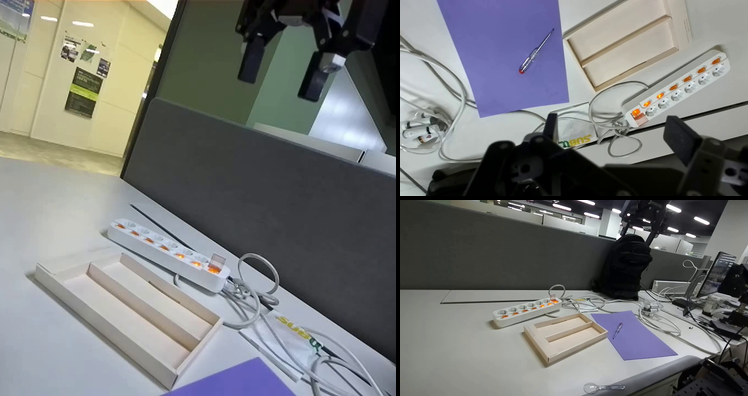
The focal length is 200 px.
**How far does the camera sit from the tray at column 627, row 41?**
50.6 centimetres

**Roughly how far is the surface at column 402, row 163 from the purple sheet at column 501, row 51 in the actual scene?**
52.0 centimetres

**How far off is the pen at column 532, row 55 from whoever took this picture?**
51.2 centimetres

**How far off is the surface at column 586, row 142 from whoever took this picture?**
67.3 centimetres

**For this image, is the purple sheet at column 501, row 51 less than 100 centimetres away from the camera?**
Yes

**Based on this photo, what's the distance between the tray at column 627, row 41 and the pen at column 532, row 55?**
24.4 centimetres

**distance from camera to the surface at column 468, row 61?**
50.3 centimetres

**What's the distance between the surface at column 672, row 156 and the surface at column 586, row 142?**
36.5 centimetres

